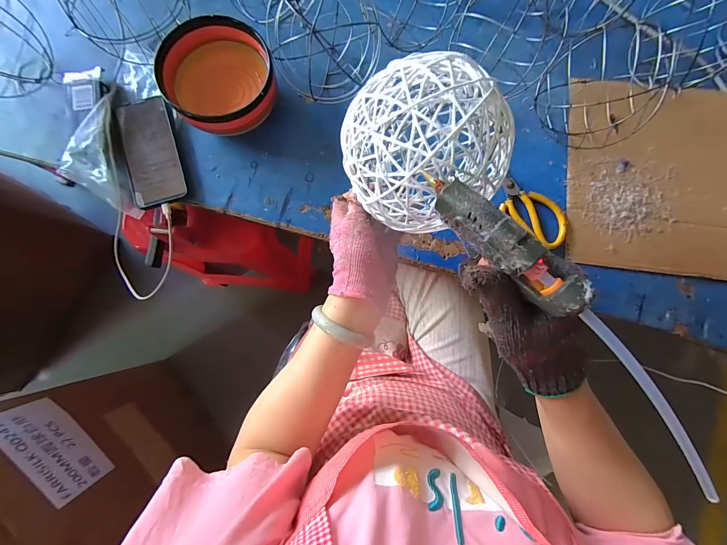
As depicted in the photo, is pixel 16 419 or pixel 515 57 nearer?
pixel 515 57

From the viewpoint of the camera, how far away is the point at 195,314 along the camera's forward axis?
1070 mm

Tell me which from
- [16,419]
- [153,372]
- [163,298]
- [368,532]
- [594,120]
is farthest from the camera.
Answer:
[163,298]

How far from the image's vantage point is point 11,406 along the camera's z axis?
594 mm

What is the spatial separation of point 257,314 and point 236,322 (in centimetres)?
7.7

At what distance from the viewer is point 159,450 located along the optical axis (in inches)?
29.33

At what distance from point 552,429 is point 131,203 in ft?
2.006

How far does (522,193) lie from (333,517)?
1.484 feet

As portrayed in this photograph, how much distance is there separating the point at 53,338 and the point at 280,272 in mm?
980

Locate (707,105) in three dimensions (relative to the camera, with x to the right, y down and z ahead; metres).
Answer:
(0.552, -0.268, 0.495)

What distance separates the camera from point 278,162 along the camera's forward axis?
1.537ft

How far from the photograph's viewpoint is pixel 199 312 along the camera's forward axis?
107.3 cm

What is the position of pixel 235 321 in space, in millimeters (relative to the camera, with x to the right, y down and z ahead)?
(-445, 169, 1072)

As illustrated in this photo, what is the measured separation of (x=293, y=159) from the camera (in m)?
0.468

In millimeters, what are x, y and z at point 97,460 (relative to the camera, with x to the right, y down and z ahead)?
(-539, 381, 626)

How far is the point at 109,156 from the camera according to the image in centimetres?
45.4

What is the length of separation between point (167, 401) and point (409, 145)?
972mm

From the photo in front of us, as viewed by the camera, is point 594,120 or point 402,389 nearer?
point 402,389

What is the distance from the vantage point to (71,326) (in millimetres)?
1120

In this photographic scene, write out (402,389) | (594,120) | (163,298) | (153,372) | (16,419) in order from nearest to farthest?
(402,389)
(594,120)
(16,419)
(153,372)
(163,298)

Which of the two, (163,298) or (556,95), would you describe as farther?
(163,298)

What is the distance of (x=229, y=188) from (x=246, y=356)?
0.699m

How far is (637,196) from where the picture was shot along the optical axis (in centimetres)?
46.5
